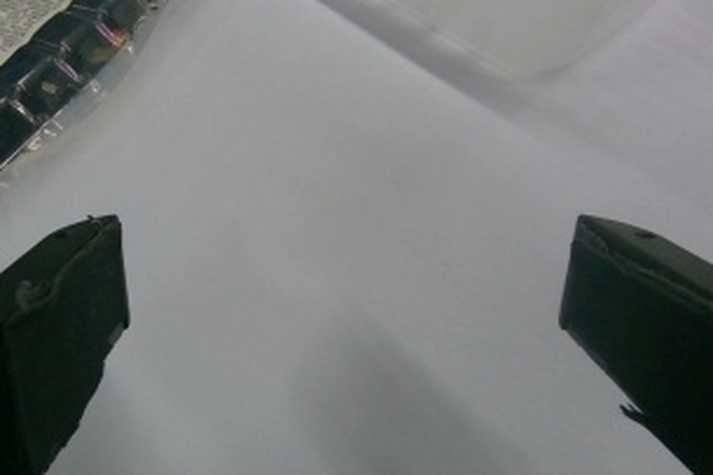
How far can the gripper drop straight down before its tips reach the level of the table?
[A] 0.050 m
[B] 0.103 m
[A] 0.050 m
